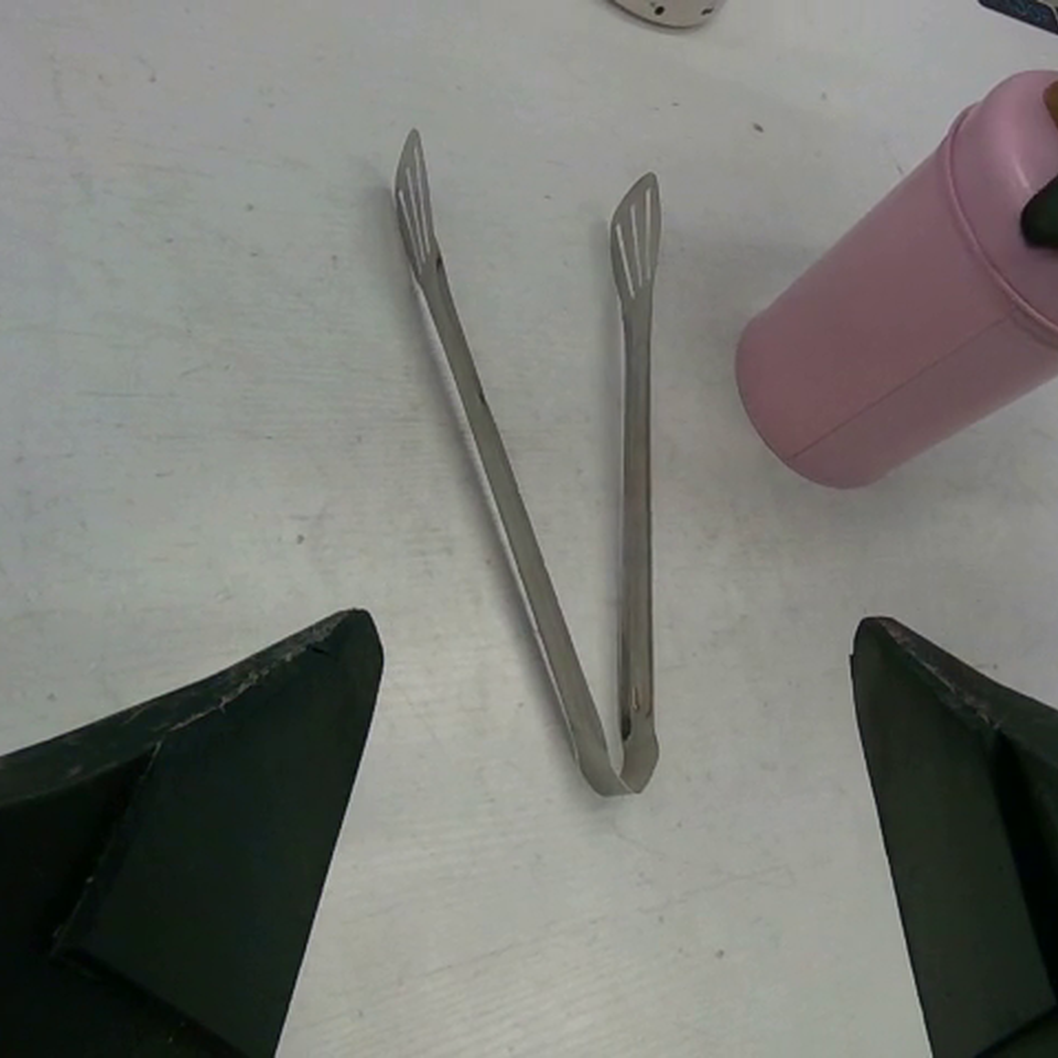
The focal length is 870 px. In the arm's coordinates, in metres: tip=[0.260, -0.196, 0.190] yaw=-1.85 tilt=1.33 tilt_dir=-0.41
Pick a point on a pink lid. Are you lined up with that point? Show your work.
Pink lid: at (1008, 148)
Going straight down, the gripper lands at: (376, 771)
Offset right in the picture ≈ 0.148 m
Offset up in the picture ≈ 0.196 m
Picture right, in the arm's axes = (cos(yaw), sin(yaw)) = (cos(-1.85), sin(-1.85)) = (-0.276, -0.961)
Picture up, in the arm's axes = (-sin(yaw), cos(yaw)) = (0.961, -0.276)
Move = offset right × picture right + offset up × picture up = 0.148 × (-0.276, -0.961) + 0.196 × (0.961, -0.276) = (0.148, -0.196) m
New position = tip + move = (0.260, -0.196) + (0.148, -0.196) = (0.408, -0.392) m
Distance to move = √(0.148² + (-0.196)²) = 0.246 m
Lined up (within 0.02 m)? 0.246 ≥ 0.02, so no
